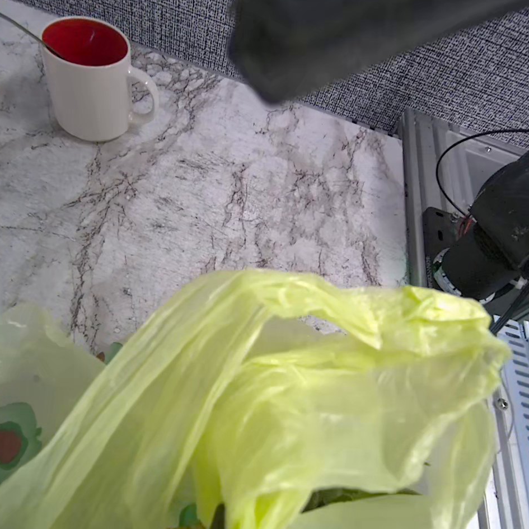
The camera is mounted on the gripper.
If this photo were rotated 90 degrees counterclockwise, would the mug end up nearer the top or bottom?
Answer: Bottom
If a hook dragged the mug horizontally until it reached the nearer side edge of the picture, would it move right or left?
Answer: Left
